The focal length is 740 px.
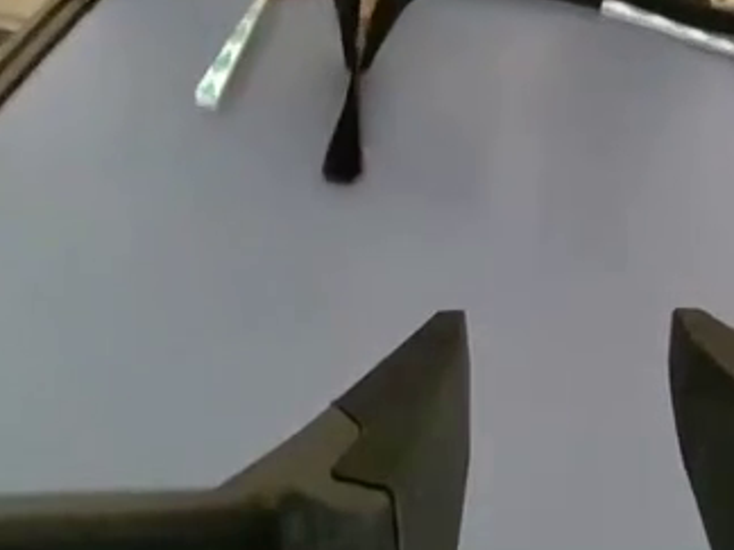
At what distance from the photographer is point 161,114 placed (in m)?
0.393

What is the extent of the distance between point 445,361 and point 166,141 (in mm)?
321

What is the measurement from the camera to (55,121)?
0.385 m

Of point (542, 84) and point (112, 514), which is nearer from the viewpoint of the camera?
point (112, 514)

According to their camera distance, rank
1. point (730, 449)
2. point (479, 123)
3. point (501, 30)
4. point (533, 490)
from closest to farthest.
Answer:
point (730, 449) < point (533, 490) < point (479, 123) < point (501, 30)

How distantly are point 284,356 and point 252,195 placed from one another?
3.59 inches

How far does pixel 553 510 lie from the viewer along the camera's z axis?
0.267 m

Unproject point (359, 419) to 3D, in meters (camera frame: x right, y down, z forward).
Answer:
(0.000, 0.014, 0.075)

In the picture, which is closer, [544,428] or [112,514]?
[112,514]

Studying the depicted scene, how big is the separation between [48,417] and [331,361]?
100 millimetres

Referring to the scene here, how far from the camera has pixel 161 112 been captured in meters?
0.395

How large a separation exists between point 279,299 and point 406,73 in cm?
18.0

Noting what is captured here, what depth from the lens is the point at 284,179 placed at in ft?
1.208

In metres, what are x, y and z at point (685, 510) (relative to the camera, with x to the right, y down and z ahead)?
(0.119, 0.089, 0.268)

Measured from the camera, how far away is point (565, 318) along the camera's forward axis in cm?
32.3

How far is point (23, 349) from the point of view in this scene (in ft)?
0.992

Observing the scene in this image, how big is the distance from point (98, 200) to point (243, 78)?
0.365 ft

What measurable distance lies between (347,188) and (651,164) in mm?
172

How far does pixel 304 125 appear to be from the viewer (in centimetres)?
39.5

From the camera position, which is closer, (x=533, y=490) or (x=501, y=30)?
(x=533, y=490)

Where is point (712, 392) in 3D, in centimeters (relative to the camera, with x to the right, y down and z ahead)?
(4.1, 1.4, 8.3)

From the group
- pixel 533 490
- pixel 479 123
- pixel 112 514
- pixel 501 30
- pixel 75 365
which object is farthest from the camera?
pixel 501 30

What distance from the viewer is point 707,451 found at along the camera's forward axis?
0.085m
